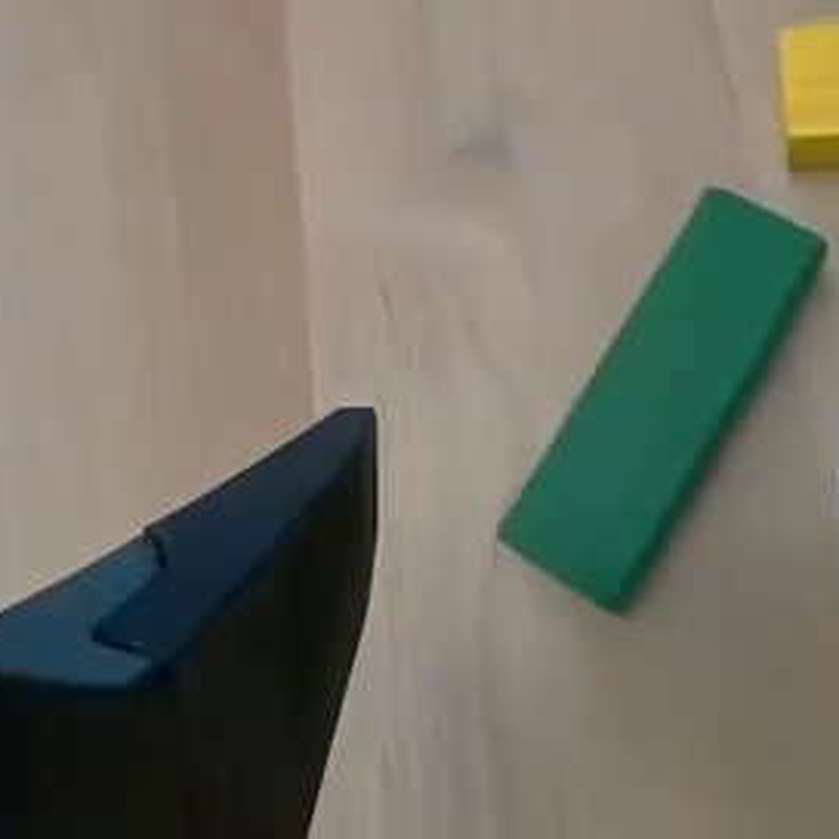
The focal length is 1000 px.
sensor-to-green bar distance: 6.8 in
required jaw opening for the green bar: 1.0 in
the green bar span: 2.9 in
